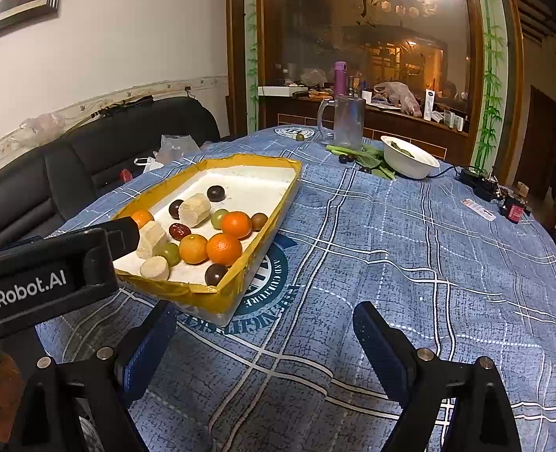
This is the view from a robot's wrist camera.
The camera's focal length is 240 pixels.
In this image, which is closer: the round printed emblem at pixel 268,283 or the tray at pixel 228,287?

the tray

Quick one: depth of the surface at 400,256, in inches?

~10.3 inches

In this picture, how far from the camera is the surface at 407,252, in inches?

~10.6 inches

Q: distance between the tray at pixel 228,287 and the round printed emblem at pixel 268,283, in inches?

~2.7 inches

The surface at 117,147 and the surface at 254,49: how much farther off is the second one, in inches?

~14.9 inches

